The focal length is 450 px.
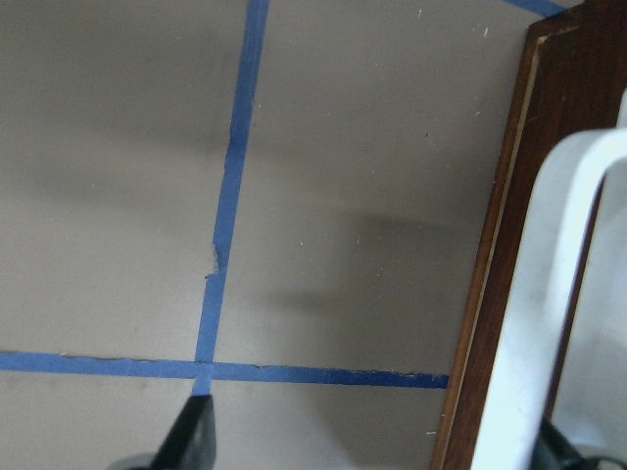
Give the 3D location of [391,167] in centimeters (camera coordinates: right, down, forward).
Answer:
(4.3, -3.8, 26.7)

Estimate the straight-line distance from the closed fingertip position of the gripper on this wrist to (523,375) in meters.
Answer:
0.058

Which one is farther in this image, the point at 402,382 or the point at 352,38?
the point at 402,382

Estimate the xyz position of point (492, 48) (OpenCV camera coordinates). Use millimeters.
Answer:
(105, -112, 274)

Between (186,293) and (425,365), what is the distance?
160 mm

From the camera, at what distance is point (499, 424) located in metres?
0.139

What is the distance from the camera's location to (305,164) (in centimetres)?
25.1

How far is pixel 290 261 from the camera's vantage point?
0.258 metres

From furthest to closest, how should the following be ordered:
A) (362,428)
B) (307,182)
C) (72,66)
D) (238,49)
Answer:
(362,428) → (307,182) → (238,49) → (72,66)

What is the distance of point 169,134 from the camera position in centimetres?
22.8

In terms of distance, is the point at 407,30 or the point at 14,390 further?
the point at 407,30

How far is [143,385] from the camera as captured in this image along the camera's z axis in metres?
0.244

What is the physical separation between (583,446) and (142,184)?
0.787 ft

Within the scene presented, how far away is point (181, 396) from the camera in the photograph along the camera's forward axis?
0.824ft

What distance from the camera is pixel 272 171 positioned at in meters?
0.247

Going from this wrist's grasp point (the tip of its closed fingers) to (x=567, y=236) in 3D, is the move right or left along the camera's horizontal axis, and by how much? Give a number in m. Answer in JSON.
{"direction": "right", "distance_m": 0.068}

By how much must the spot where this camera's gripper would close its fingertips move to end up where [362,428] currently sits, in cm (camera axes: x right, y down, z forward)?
(1.7, 6.6, 13.0)

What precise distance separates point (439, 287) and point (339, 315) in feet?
0.225

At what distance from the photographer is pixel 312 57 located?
243 millimetres

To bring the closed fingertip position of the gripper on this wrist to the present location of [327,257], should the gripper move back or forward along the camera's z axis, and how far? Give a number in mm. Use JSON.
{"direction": "forward", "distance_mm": 104}

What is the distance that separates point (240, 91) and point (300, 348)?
0.148 meters

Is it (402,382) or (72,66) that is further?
(402,382)

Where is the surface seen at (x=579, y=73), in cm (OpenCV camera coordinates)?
(13.7, -8.3, 23.7)

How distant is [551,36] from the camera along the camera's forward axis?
26.1 centimetres

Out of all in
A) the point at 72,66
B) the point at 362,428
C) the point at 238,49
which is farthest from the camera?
the point at 362,428

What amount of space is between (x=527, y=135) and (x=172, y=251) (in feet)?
0.696

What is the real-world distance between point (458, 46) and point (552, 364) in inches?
7.74
